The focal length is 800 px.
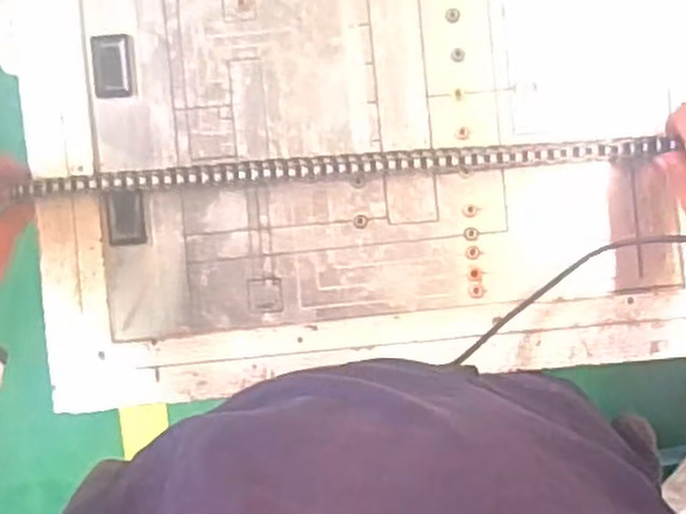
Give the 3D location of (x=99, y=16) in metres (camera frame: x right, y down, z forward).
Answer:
(-0.185, -0.183, 0.603)

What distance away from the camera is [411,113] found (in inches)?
24.20

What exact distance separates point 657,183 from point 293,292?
288mm

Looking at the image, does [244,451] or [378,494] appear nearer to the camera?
[378,494]

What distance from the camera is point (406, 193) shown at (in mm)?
614

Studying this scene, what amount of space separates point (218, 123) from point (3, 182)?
167 mm

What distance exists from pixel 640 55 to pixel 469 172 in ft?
0.494

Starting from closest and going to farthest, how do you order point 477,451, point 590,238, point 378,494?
point 378,494, point 477,451, point 590,238

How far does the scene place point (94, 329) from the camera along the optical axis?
60.6cm

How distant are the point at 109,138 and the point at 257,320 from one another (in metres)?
0.180

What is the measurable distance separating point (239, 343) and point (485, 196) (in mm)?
220

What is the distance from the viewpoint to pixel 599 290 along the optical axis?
612mm

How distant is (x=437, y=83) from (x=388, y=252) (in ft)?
0.439

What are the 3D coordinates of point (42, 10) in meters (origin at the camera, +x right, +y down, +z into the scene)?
(-0.228, -0.186, 0.599)

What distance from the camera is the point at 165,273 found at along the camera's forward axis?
61.2 cm

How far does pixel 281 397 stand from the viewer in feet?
1.335

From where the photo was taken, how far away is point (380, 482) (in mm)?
329

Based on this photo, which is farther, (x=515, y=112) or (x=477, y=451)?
(x=515, y=112)

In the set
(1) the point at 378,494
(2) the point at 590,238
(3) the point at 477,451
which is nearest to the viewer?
(1) the point at 378,494

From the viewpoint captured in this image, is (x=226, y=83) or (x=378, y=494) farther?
(x=226, y=83)

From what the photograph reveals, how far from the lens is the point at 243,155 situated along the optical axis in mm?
612

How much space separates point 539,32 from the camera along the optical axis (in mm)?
616

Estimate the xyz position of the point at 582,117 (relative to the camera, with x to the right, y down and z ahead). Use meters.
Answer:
(0.179, -0.104, 0.611)
